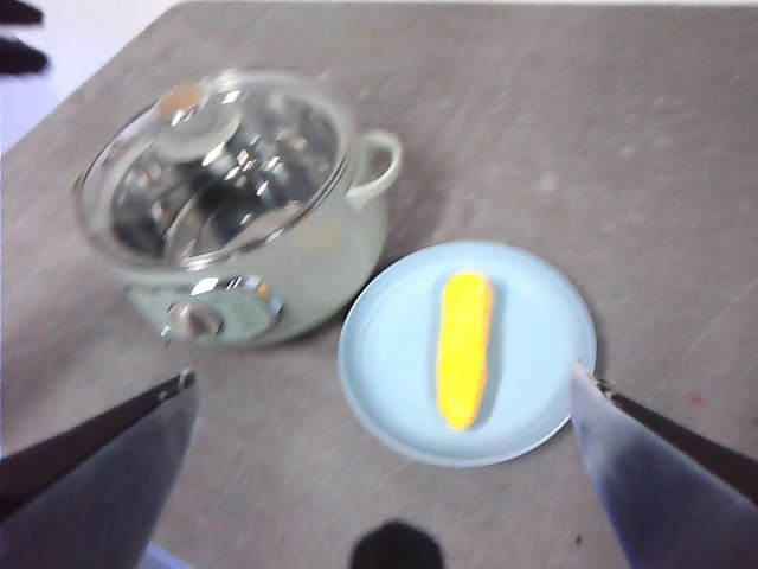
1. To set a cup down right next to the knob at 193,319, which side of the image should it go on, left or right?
left
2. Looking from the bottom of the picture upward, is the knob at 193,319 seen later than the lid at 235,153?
no
